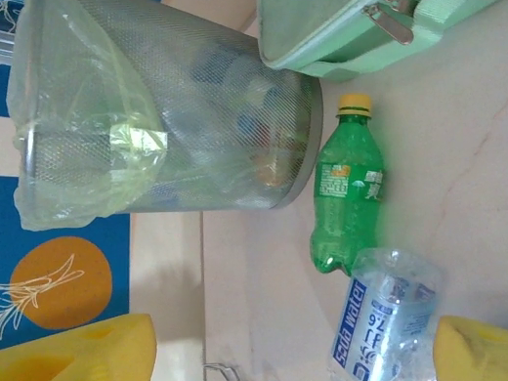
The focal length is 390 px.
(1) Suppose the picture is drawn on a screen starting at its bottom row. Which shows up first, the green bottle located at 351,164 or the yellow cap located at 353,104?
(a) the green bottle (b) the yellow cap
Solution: (a) the green bottle
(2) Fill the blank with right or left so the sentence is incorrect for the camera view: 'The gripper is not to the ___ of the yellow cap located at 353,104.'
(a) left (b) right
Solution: (a) left
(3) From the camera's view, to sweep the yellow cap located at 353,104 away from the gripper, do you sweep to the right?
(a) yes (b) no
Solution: (a) yes
